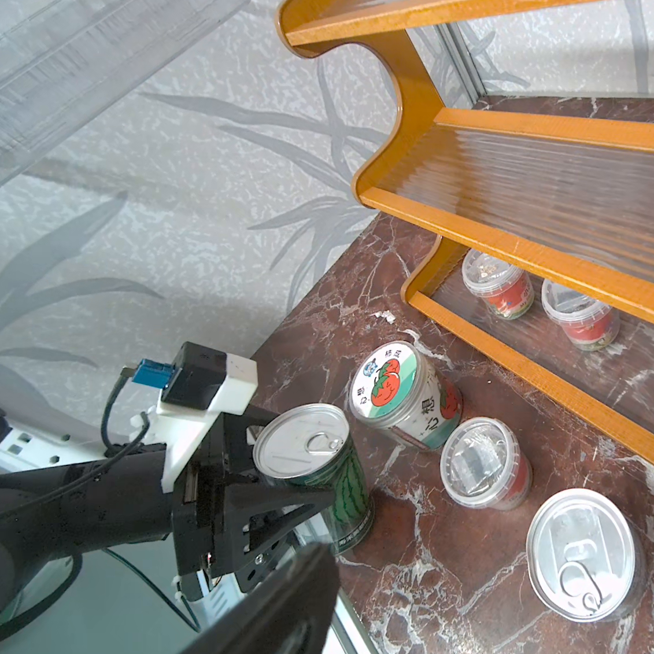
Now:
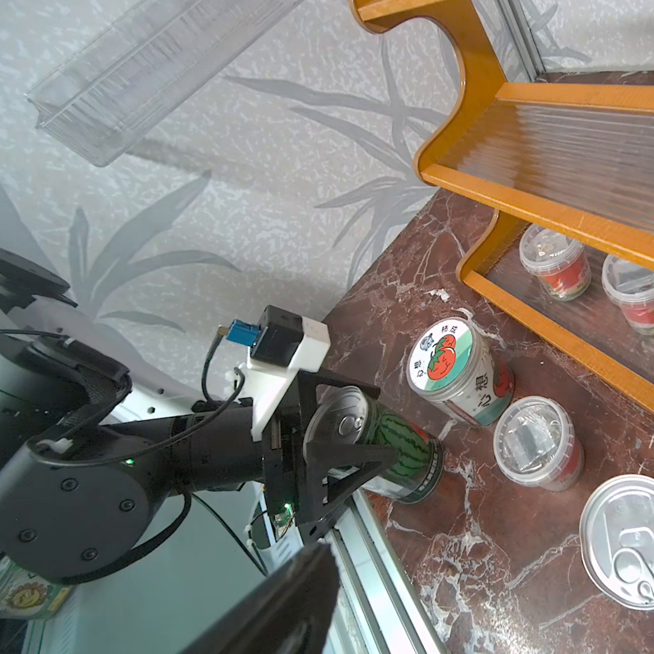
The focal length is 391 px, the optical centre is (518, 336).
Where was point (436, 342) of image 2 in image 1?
[380, 367]
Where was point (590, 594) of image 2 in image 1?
[540, 610]
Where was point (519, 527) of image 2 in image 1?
[470, 550]
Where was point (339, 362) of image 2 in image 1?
[279, 391]
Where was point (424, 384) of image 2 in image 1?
[368, 411]
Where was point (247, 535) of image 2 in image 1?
[176, 587]
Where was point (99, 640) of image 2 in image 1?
out of view
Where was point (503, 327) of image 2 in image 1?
[450, 347]
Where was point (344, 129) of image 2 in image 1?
[279, 149]
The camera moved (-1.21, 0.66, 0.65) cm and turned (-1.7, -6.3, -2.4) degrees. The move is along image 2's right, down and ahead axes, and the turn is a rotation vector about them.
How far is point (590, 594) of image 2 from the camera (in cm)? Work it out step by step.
In image 1: (540, 610)
Lens distortion: small, but non-square pixels can throw off triangulation
Depth by eye ≈ 30.4 cm
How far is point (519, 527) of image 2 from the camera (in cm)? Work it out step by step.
In image 1: (470, 550)
Lens distortion: small, but non-square pixels can throw off triangulation
Depth by eye ≈ 35.5 cm
